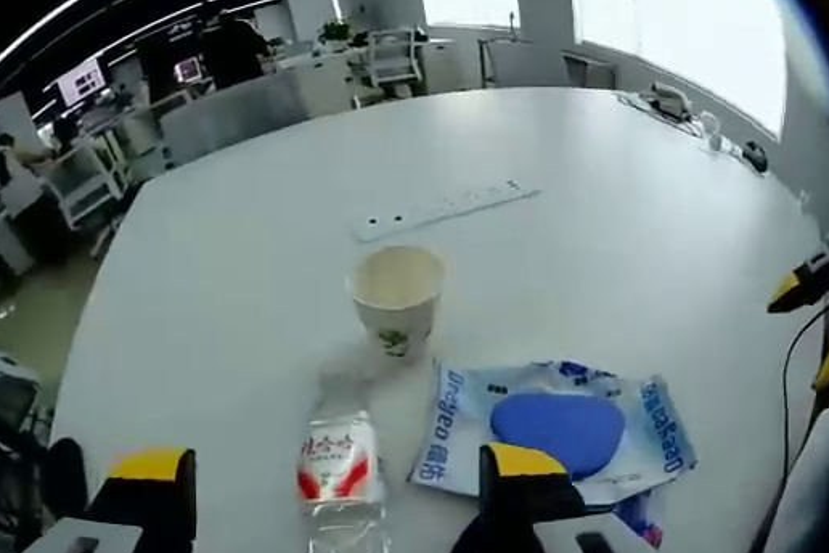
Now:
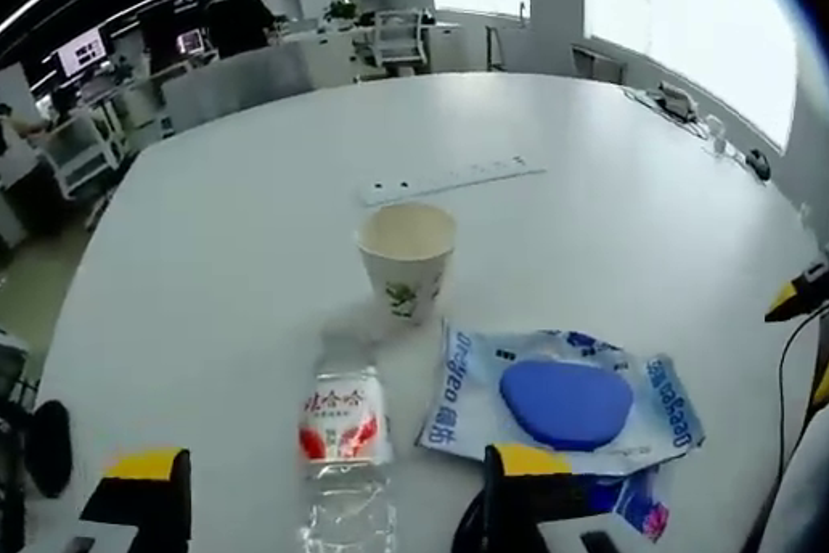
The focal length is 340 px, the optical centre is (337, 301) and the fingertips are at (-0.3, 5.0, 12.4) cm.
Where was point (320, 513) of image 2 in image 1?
[316, 547]
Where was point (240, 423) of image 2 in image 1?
[244, 461]
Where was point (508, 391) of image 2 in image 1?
[499, 425]
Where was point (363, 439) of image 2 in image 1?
[356, 480]
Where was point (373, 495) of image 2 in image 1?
[366, 530]
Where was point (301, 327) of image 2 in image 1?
[300, 366]
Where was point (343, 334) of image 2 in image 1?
[338, 376]
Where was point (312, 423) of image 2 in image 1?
[308, 466]
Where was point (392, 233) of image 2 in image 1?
[383, 278]
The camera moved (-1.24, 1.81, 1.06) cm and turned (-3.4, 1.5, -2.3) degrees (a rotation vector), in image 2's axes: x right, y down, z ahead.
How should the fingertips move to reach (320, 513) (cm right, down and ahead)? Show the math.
Match in image 1: (316, 547)
Lens distortion: too large to triangulate
Depth by eye ≈ 15.6 cm
Right of the camera ≈ -0.9 cm
Down from the camera ≈ 11.3 cm
Offset = (right, down, depth) - fingertips = (-0.9, 11.3, 15.6) - (-0.3, 5.0, 12.4) = (-0.6, 6.3, 3.2) cm
Between the fingers? no
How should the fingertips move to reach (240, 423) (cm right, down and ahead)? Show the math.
Match in image 1: (244, 461)
Lens distortion: too large to triangulate
Depth by eye ≈ 23.9 cm
Right of the camera ≈ -7.4 cm
Down from the camera ≈ 9.2 cm
Offset = (right, down, depth) - fingertips = (-7.4, 9.2, 23.9) - (-0.3, 5.0, 12.4) = (-7.1, 4.2, 11.5) cm
Between the fingers? no
